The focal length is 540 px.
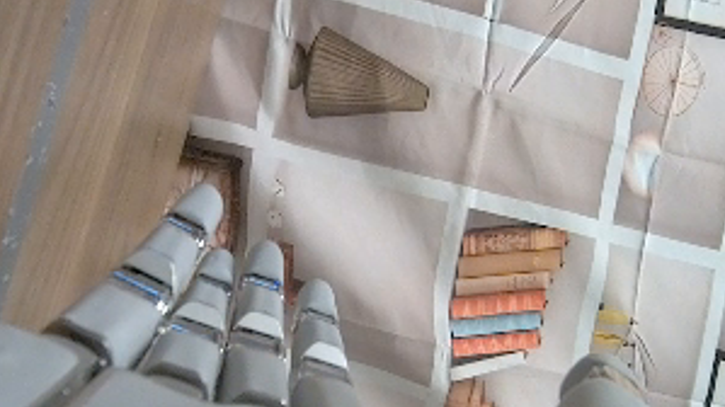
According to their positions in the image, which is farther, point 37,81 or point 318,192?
point 318,192

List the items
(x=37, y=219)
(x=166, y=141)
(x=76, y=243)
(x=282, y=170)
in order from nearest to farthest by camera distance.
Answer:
(x=37, y=219)
(x=76, y=243)
(x=166, y=141)
(x=282, y=170)

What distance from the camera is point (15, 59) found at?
0.21m

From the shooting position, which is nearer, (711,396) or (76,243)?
(76,243)

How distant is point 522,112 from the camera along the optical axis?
1.810ft

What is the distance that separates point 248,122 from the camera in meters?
0.51

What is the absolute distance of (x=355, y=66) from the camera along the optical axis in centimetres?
53.0

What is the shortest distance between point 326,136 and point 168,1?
0.20m

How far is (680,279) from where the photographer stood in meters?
0.57

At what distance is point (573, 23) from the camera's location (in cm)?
56.3

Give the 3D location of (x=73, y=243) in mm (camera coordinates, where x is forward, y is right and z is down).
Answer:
(302, -168, 22)

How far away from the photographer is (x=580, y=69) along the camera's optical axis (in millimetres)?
563

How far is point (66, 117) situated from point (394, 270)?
0.33m

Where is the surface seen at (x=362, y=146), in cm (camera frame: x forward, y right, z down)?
(53.0, -0.2, -4.8)

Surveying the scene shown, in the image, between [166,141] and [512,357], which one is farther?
[512,357]

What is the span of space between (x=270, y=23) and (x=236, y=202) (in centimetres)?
15.7

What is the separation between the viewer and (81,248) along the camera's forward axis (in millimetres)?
314

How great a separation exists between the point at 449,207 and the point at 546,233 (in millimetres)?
102

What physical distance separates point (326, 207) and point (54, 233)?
0.904 ft

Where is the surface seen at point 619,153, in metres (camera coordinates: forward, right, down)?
(0.566, 0.255, -0.042)

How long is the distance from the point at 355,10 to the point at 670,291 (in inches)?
16.24

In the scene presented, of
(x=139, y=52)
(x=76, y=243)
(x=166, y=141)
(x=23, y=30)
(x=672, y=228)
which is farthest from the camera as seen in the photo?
(x=672, y=228)

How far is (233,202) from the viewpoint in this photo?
507 millimetres
